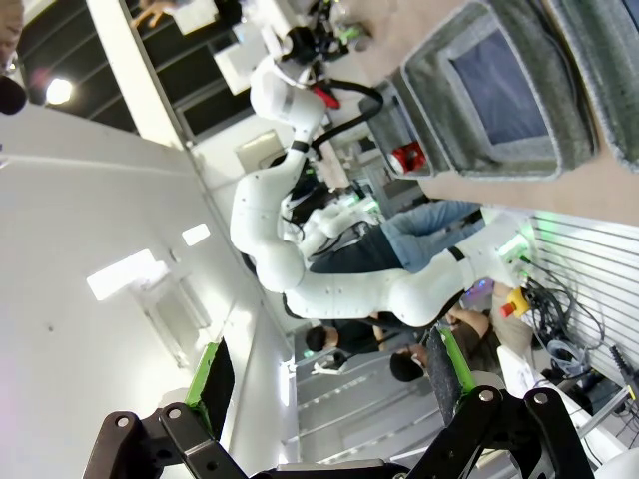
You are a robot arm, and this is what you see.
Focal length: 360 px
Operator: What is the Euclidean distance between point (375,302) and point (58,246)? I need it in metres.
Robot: 2.090
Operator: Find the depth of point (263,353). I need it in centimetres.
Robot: 451.8
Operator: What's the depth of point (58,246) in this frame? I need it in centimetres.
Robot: 194.9
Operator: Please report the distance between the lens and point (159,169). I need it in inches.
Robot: 172.3
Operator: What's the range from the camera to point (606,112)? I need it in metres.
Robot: 0.223
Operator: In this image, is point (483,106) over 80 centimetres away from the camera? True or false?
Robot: False.
